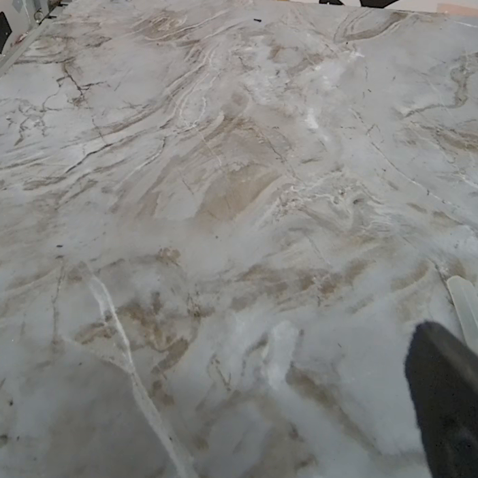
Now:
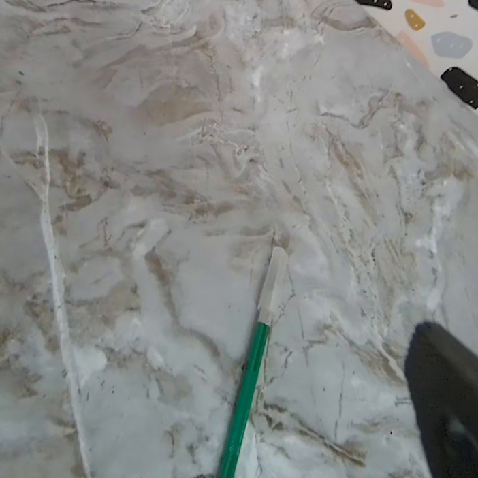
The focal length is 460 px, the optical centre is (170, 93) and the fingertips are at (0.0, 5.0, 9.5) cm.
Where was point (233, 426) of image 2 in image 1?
out of view
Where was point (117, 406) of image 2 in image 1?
out of view
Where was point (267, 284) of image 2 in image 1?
[469, 335]
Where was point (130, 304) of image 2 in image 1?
[298, 458]
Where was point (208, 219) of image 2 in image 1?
[342, 293]
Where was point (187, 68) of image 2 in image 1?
[232, 151]
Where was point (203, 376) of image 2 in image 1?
out of view
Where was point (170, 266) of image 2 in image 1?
[326, 376]
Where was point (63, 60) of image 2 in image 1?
[99, 212]
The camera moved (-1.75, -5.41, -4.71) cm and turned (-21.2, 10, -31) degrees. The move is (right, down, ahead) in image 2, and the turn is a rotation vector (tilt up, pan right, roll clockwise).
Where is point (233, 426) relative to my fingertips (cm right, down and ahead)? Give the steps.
In image 1: out of view, so can't triangulate
Estimated depth ≈ 25.7 cm
Right of the camera ≈ 3.6 cm
Down from the camera ≈ 17.4 cm
Offset = (right, down, depth) - fingertips = (3.6, 17.4, 25.7) - (0.0, 5.0, 9.5) = (3.6, 12.4, 16.2) cm
Between the fingers? no
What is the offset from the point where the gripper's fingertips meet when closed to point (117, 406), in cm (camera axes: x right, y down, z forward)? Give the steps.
In image 1: out of view, so can't triangulate
Estimated depth ≈ 23.9 cm
Right of the camera ≈ -2.7 cm
Down from the camera ≈ 15.2 cm
Offset = (right, down, depth) - fingertips = (-2.7, 15.2, 23.9) - (0.0, 5.0, 9.5) = (-2.7, 10.2, 14.4) cm
Between the fingers? no
